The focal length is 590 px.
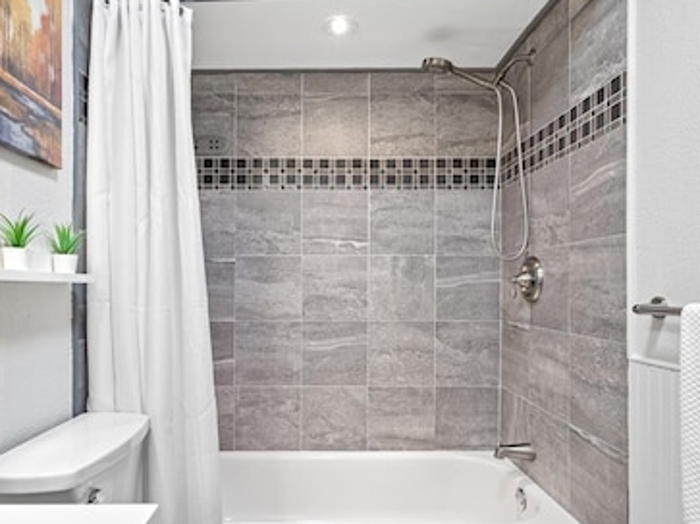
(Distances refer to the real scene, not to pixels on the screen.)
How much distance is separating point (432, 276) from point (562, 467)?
3.31ft

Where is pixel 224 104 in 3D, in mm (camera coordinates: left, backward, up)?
(590, -2774, 727)

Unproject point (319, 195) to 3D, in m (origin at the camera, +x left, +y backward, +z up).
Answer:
(0.15, -2.76, 0.30)

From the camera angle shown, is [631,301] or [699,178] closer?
[699,178]

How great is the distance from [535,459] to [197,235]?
1.58m

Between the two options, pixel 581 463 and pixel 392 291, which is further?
pixel 392 291

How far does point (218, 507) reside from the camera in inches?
68.8

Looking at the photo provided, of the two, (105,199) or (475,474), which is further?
(475,474)

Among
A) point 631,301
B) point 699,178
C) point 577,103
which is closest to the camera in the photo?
point 699,178

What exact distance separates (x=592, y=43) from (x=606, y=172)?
44cm

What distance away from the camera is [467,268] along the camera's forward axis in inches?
110

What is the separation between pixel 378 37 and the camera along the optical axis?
8.10 feet

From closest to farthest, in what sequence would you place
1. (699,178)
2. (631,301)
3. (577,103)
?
(699,178) → (631,301) → (577,103)

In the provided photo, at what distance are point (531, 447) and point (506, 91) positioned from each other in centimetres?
158

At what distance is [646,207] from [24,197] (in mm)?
1604

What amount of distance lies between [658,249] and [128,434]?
1438 mm

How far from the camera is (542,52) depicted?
240 cm

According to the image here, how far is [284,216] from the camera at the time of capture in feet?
9.00

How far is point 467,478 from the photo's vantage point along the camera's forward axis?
8.46 ft

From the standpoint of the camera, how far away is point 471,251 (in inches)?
111

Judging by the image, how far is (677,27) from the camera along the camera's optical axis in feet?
5.04

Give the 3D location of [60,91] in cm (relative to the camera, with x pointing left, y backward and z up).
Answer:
(79, -159, 46)

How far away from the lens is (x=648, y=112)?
166 cm
